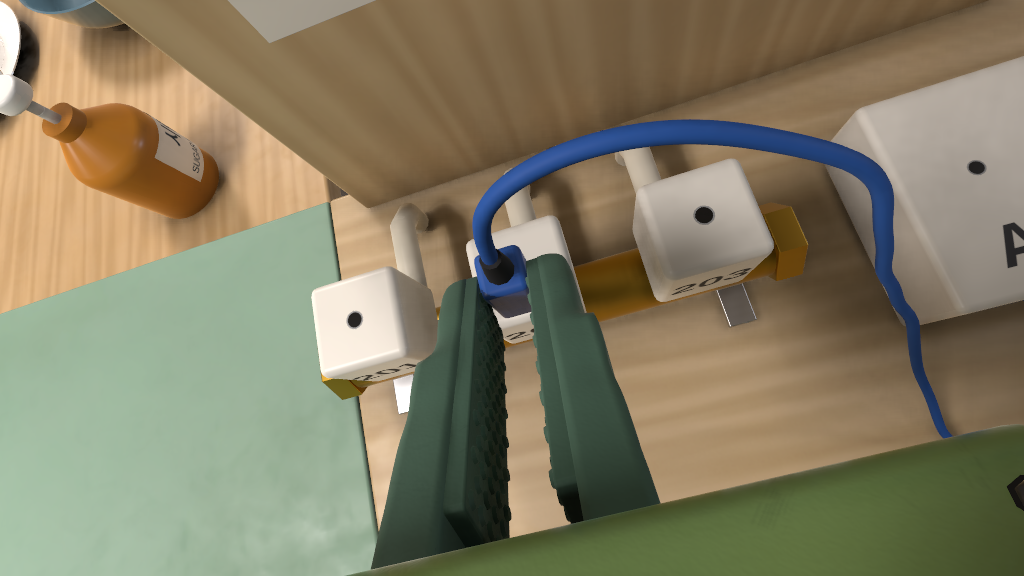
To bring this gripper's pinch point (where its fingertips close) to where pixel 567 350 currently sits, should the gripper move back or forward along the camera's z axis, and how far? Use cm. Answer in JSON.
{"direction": "back", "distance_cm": 5.9}

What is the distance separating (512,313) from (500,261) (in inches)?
1.27

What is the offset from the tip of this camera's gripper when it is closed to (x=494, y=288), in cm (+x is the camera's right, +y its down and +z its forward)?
(-0.4, 0.5, -2.6)

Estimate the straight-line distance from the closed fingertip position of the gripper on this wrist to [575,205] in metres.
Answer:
0.185

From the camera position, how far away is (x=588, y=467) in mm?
65

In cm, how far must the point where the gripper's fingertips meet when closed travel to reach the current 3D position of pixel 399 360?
8.3

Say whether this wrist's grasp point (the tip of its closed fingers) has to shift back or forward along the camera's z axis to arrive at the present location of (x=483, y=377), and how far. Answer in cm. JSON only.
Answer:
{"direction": "back", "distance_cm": 4.9}

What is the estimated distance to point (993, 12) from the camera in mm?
290

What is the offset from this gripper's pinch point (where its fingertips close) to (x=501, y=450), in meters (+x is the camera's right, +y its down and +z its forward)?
(-0.002, 0.038, -0.051)

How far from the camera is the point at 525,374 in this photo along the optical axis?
0.300 m

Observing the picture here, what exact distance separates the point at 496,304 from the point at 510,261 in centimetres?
1.4

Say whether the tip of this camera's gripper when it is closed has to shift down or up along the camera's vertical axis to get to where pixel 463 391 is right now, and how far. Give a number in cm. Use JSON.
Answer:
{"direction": "down", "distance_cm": 2.4}

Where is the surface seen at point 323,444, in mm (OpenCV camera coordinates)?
(-128, 106, 318)

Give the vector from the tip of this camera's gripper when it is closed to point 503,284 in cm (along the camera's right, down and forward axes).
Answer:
(-0.2, 0.4, -2.6)

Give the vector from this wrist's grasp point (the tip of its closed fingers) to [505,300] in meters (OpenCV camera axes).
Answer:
(-0.002, 0.008, -0.021)

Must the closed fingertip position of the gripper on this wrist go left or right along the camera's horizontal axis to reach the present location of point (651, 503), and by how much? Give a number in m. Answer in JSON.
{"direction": "right", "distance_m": 0.017}

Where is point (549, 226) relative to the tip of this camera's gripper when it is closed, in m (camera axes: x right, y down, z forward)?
(0.016, -0.021, 0.048)

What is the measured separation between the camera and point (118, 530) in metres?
0.336

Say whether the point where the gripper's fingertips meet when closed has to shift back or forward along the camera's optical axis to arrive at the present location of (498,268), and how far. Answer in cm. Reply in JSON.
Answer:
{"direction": "back", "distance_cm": 3.4}

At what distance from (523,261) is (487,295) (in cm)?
1.3
